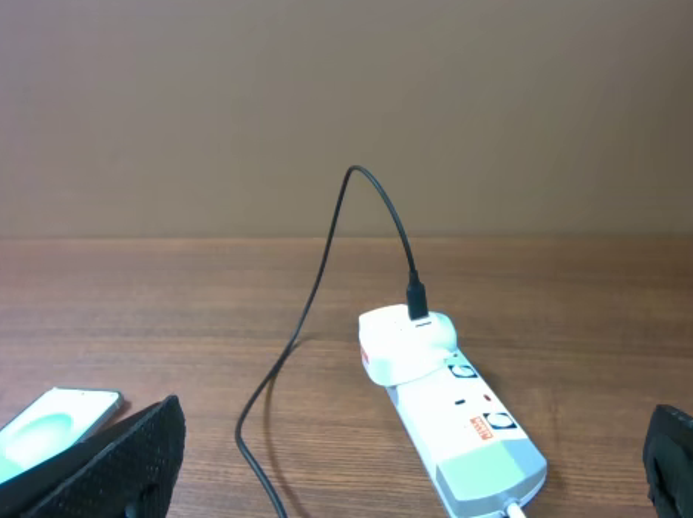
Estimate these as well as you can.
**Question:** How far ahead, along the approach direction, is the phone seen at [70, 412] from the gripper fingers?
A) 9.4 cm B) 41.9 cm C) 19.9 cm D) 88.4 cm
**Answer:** C

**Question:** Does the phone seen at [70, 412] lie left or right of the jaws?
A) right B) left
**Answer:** B

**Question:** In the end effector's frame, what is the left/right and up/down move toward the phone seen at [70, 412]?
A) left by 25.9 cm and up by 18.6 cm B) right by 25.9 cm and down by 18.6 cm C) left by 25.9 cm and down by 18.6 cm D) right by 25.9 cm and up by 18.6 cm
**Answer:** C

